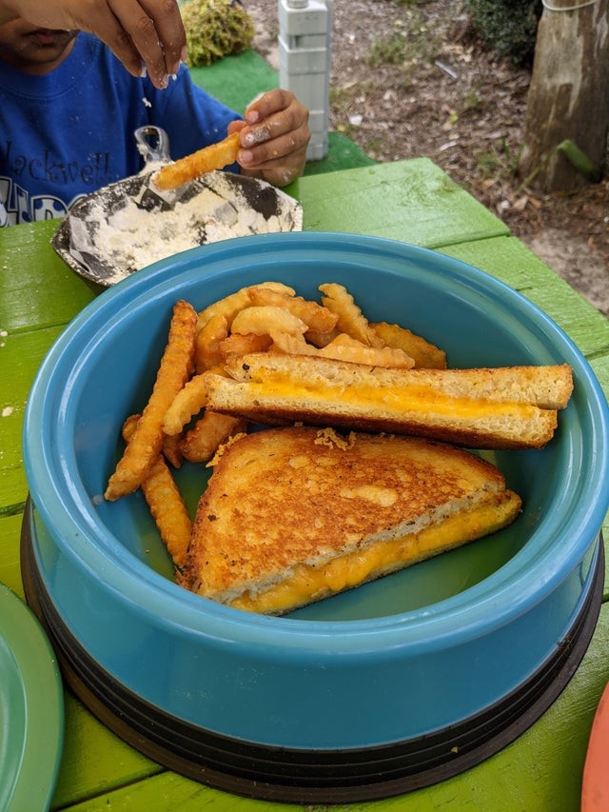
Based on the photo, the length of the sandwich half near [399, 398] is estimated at 13.0 cm.
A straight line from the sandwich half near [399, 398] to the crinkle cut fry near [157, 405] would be 9.1 cm long.
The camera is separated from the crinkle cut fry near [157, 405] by 40.0 cm.
